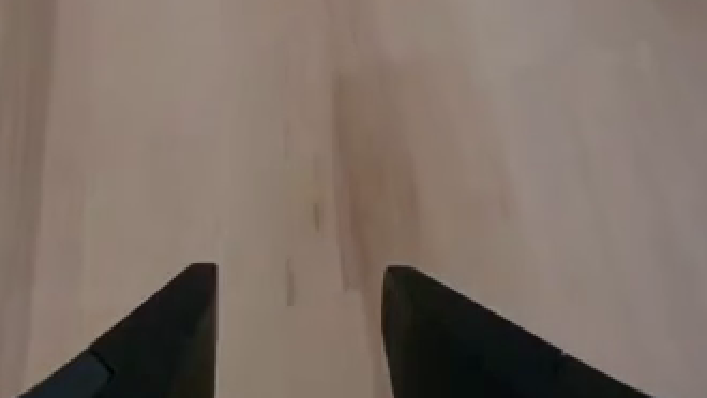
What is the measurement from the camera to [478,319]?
0.291 ft

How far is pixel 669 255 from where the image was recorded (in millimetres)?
187

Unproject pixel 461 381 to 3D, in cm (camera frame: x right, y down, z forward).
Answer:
(1.2, 2.1, 8.1)

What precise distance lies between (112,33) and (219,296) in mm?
119

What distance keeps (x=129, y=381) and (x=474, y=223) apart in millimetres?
146

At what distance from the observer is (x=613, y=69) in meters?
0.208

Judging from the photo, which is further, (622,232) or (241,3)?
(241,3)

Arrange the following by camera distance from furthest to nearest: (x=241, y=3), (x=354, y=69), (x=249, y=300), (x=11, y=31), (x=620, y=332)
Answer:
(x=11, y=31) → (x=241, y=3) → (x=354, y=69) → (x=249, y=300) → (x=620, y=332)

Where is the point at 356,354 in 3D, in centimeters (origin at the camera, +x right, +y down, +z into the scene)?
(0.0, 4.3, 19.4)

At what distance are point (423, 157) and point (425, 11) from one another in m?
0.052

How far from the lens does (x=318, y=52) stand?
233 millimetres

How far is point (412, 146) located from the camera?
0.213 meters

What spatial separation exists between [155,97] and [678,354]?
0.580 feet

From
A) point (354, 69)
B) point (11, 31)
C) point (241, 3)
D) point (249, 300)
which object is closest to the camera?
point (249, 300)

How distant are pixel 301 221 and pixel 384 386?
5.4 cm

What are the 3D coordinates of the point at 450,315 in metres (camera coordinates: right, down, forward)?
(0.012, 0.014, 0.089)

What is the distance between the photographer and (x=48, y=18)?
27.0 centimetres

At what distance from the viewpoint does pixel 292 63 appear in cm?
23.4

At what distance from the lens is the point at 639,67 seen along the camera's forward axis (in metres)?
0.207

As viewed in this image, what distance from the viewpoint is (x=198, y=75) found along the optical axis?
24.1 centimetres

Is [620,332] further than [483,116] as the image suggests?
No

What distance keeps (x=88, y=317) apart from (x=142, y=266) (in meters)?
0.024

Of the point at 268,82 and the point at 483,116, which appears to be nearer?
the point at 483,116
